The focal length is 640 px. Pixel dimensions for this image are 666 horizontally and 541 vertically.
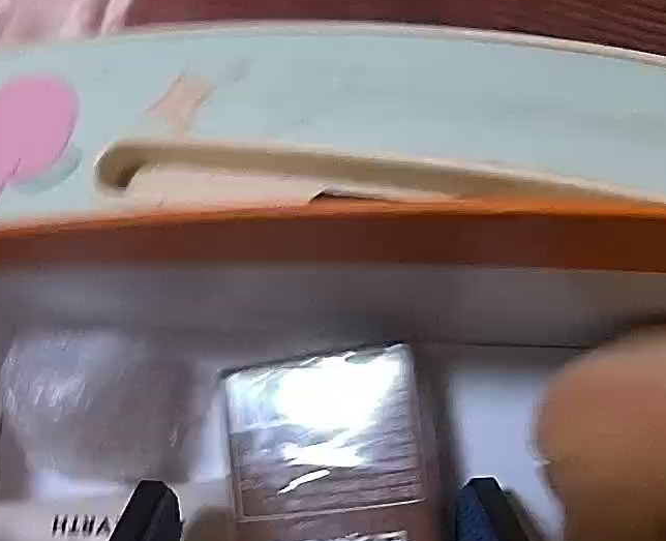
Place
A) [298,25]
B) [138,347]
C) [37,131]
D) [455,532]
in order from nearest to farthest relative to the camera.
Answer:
[455,532] < [138,347] < [298,25] < [37,131]

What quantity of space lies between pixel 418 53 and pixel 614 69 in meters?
0.050

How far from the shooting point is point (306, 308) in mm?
117

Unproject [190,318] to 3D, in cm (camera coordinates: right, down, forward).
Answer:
(-3.0, 1.0, 13.1)

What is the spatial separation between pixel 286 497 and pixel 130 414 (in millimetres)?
46

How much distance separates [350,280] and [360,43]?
0.088 metres

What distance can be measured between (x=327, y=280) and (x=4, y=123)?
162 mm

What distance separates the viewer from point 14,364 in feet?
0.500

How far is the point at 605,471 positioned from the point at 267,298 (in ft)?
0.215

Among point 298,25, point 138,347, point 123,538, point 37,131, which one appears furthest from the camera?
point 37,131

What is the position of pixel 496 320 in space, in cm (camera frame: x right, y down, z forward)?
(3.0, 0.9, 11.3)

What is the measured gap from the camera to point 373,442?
118 millimetres

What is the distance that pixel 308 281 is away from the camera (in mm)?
104

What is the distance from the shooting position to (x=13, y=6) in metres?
0.375

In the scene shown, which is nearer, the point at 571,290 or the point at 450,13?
the point at 571,290

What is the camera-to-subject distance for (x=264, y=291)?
110mm

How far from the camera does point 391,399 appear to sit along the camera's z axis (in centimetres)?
11.9

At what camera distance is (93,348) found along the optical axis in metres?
0.144

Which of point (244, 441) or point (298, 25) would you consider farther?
point (298, 25)

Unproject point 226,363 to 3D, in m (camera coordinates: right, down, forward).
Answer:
(-0.024, 0.021, 0.141)

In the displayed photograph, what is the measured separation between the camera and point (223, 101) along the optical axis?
0.561 ft

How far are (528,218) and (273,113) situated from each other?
0.100 m
